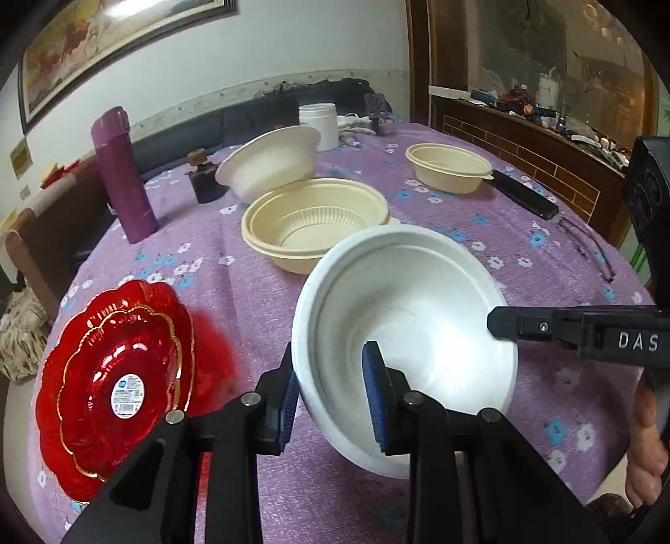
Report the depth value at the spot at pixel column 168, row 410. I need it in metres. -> 0.144 m
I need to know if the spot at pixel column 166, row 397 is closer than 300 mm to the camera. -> Yes
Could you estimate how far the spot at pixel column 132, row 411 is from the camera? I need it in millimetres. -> 141 mm
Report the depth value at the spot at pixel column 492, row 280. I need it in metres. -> 0.139 m
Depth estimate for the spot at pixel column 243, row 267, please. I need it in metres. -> 0.264 m
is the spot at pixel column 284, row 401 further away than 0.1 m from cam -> No
